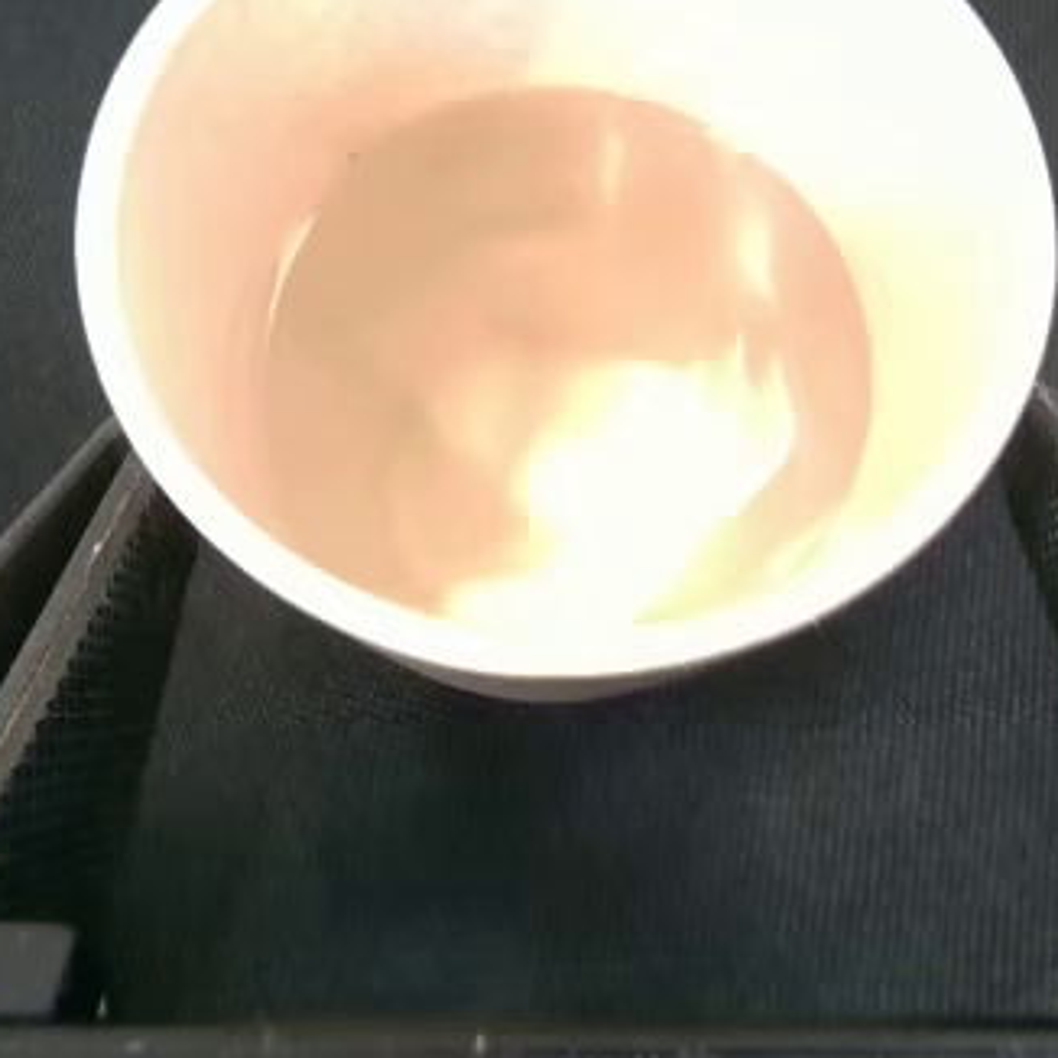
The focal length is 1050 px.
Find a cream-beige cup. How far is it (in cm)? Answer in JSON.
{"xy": [741, 8], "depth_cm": 10.6}
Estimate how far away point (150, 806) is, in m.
0.160
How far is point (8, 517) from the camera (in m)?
0.171
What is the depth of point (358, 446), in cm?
12.5
